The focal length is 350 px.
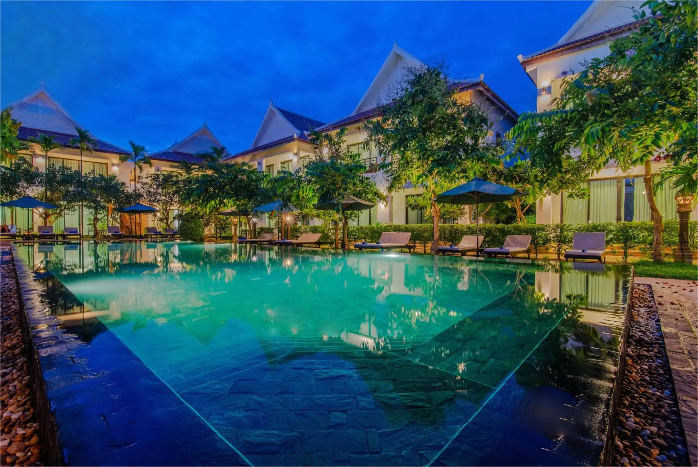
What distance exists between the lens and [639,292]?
20.0 feet

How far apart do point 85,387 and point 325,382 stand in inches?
56.9

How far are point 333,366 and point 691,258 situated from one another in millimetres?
12275

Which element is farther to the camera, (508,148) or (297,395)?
(508,148)

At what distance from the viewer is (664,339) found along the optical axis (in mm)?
3613

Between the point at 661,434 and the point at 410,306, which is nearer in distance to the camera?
the point at 661,434

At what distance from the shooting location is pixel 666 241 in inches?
455

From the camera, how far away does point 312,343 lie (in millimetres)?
3215

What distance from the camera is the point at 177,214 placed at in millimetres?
29609

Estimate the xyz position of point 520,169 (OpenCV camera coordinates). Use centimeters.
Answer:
(596, -221, 1201)

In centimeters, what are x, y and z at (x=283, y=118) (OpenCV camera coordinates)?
(-518, -918, 2748)

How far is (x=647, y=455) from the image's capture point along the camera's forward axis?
6.00 feet

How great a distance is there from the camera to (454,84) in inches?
497

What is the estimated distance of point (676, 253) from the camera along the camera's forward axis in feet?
32.4

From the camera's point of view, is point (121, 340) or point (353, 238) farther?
point (353, 238)

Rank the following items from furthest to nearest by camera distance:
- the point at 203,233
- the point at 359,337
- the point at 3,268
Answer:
the point at 203,233 → the point at 3,268 → the point at 359,337

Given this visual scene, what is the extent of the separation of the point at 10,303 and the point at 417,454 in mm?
6793

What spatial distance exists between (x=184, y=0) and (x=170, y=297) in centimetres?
1469

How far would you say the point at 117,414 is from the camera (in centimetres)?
179

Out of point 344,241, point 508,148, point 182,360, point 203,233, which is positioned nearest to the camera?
point 182,360

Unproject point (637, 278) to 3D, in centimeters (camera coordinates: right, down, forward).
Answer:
(639, 100, 764)

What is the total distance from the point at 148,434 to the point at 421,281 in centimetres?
567

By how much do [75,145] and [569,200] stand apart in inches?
1356
